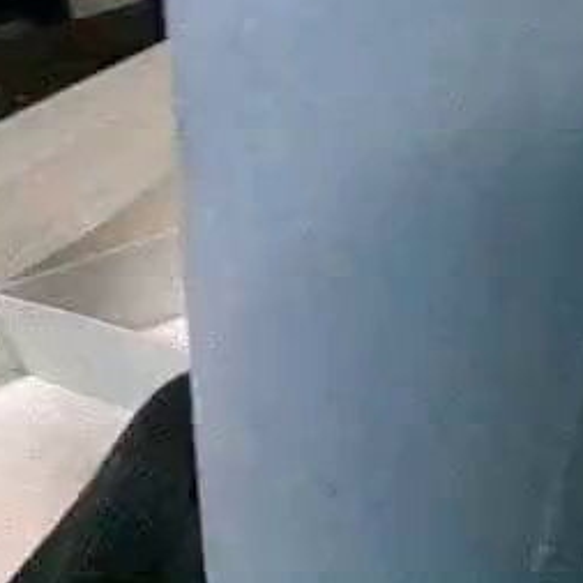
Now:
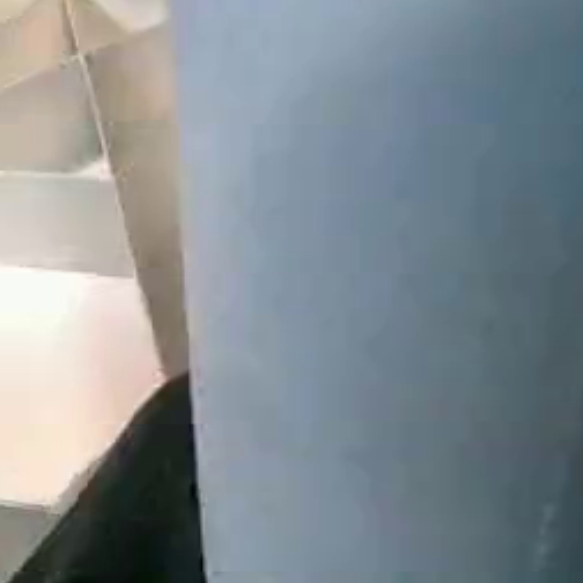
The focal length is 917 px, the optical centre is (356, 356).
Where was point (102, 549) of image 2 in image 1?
on the gripper
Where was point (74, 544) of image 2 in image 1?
on the gripper
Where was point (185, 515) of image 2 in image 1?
on the gripper
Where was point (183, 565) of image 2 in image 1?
on the gripper
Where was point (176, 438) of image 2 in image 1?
on the gripper
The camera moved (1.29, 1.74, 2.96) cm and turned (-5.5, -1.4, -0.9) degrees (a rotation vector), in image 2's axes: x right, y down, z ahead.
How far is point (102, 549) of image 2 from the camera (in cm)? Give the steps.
In image 1: it moves with the camera, so can't triangulate
Depth by eye ≈ 7.0 cm
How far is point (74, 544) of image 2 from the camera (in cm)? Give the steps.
In image 1: it moves with the camera, so can't triangulate
Depth by eye ≈ 7.0 cm
